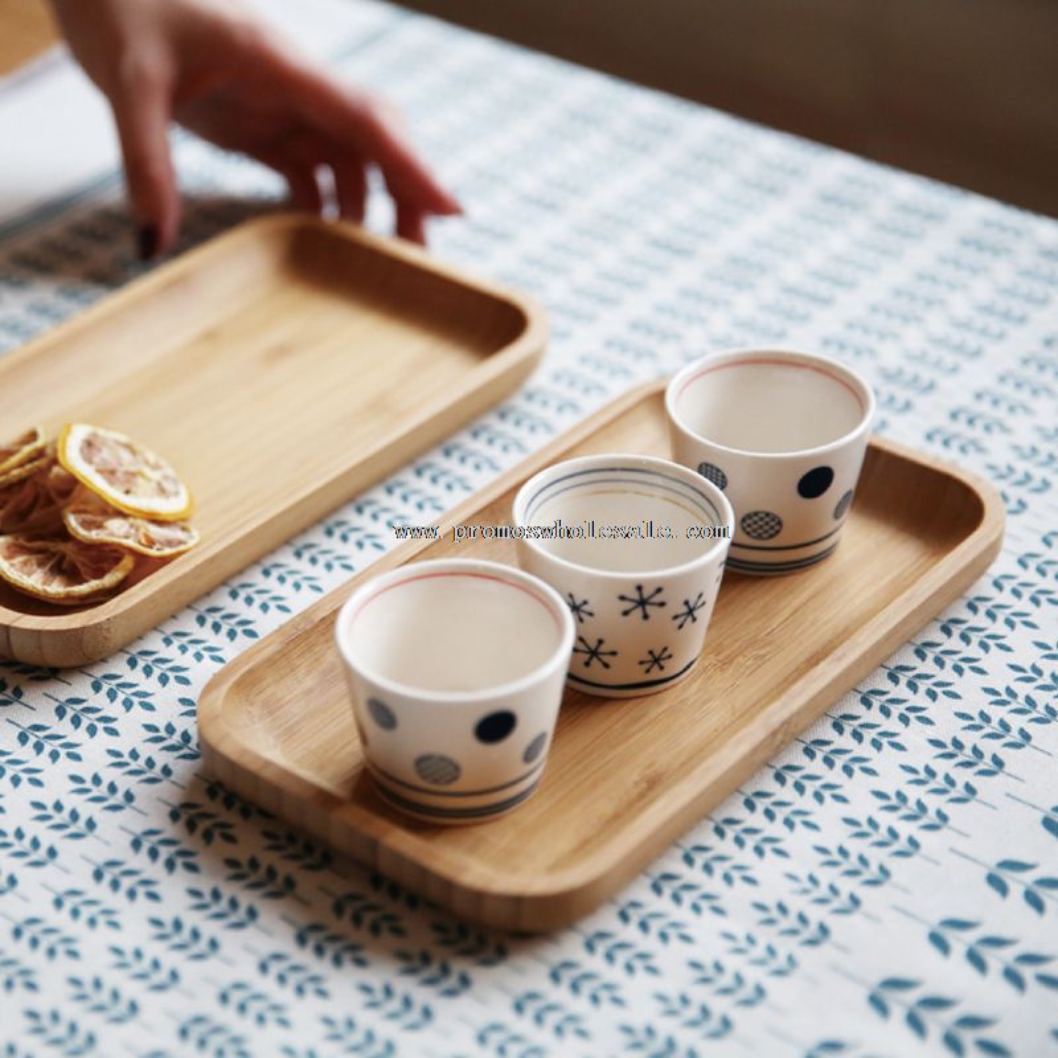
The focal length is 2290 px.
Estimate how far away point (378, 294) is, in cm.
99.6
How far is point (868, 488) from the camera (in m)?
0.86
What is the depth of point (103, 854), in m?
0.71
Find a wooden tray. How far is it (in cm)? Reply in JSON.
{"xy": [609, 742], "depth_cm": 73.6}
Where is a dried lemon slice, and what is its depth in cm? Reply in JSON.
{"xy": [126, 528], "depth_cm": 80.4}
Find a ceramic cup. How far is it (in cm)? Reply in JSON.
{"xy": [454, 684], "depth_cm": 72.4}
